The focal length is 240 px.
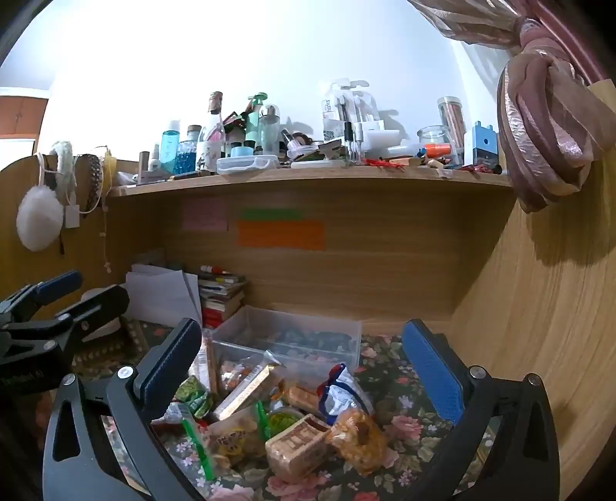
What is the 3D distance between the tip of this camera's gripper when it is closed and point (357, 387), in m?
0.205

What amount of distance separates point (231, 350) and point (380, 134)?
415 millimetres

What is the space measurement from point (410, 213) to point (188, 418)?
0.527m

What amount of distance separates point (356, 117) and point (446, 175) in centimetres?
25.1

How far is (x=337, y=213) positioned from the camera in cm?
49.6

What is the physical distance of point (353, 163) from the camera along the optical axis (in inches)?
11.08

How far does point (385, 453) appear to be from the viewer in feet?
0.627

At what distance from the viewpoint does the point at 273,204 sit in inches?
20.58

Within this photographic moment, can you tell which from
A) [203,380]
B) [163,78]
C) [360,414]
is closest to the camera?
[360,414]

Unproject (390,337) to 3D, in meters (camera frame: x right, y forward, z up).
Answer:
(0.201, 0.495, -0.183)

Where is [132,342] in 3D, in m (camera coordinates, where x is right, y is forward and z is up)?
(-0.373, 0.405, -0.191)

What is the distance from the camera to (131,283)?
1.516 ft

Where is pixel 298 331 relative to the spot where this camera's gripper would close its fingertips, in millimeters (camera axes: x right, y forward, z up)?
(-8, 378, -128)

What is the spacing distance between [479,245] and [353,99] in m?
0.375

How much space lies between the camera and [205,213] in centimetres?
56.6

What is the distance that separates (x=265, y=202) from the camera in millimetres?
526

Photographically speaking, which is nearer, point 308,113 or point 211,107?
point 211,107

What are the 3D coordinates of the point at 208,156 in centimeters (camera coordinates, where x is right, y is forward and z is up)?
(-15.1, 34.6, 16.2)

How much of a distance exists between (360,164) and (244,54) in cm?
53.3

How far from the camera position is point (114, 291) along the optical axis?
0.342 ft

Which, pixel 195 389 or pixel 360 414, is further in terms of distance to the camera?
pixel 195 389

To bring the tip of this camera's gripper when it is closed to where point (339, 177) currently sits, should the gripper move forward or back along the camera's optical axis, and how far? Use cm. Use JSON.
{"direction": "forward", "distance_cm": 15.1}

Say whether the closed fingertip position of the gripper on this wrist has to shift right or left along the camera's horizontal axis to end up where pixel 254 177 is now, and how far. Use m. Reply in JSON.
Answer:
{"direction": "left", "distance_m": 0.064}

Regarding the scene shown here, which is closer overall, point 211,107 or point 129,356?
point 211,107

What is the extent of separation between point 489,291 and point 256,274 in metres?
0.498

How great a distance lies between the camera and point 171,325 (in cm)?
47.9

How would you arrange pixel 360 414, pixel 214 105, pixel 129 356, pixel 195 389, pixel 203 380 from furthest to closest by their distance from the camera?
pixel 129 356 → pixel 214 105 → pixel 203 380 → pixel 195 389 → pixel 360 414
